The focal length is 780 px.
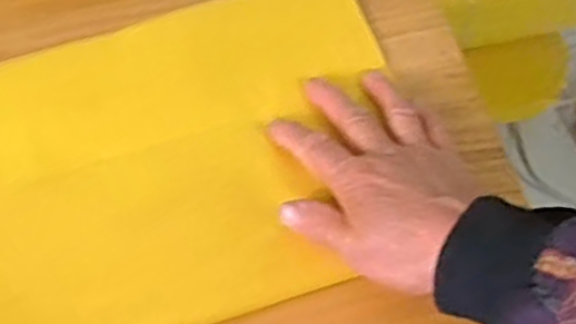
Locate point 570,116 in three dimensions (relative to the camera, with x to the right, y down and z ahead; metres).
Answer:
(0.370, -0.061, 1.033)

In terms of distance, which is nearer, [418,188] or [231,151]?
[418,188]

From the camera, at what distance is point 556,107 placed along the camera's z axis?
1044mm

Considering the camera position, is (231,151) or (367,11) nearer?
(231,151)

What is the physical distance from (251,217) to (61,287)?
0.11 metres

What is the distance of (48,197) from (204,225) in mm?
92

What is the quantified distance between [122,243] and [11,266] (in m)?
0.06

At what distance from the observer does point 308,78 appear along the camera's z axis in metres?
0.50

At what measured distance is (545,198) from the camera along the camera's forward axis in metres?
0.96

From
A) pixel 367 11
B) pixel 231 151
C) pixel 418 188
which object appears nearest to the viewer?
pixel 418 188

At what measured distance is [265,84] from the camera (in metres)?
0.50

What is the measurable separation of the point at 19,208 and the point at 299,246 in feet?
0.53

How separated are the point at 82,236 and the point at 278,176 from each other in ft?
0.39

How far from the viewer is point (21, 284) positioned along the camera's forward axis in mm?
430

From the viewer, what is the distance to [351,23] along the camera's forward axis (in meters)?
0.51

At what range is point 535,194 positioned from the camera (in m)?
0.97

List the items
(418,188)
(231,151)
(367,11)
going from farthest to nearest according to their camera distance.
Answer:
(367,11)
(231,151)
(418,188)

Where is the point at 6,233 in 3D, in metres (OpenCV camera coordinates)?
(-0.159, 0.040, 0.441)

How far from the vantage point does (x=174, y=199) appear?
0.46m

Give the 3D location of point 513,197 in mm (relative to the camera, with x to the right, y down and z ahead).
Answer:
(133, 21, 469)

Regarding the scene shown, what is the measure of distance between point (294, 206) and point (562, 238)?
14.4 cm

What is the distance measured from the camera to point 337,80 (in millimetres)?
499
